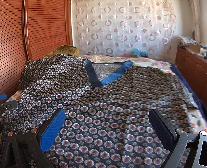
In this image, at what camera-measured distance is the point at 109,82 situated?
1.072ft

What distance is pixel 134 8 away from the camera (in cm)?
147.7

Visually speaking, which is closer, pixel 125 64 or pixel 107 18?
pixel 125 64

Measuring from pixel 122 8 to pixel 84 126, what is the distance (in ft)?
6.925

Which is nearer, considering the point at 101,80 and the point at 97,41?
the point at 101,80

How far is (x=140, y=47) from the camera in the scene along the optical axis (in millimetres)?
1876

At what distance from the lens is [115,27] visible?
1773 mm

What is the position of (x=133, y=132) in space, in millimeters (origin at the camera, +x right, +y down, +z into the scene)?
(58, 96, 173)

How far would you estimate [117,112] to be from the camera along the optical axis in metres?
0.220

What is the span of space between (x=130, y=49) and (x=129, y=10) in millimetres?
831

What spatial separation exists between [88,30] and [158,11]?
5.082 feet

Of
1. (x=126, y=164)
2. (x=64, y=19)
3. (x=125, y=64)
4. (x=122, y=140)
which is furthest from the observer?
(x=64, y=19)

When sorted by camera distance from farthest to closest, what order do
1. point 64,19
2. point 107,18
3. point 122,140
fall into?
1. point 107,18
2. point 64,19
3. point 122,140

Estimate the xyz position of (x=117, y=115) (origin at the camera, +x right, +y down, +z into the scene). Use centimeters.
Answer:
(3.1, 7.1, 21.4)

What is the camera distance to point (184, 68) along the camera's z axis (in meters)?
1.366

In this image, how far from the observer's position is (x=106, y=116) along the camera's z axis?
213 mm

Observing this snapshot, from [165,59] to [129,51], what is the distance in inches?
32.54

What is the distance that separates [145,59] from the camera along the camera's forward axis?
1360mm

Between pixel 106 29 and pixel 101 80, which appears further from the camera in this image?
pixel 106 29

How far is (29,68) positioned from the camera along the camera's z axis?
1.053 feet

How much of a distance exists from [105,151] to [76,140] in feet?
0.194

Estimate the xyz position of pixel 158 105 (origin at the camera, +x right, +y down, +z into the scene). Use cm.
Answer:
(14.5, 5.8, 23.2)

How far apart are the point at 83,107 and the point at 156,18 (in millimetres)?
2122
